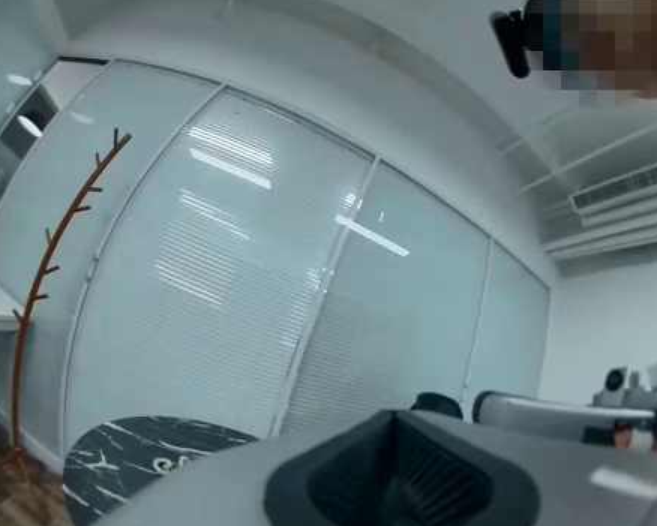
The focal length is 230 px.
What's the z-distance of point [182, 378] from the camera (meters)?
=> 0.95 metres
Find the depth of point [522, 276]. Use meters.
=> 1.68 metres
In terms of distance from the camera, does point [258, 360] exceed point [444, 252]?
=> No
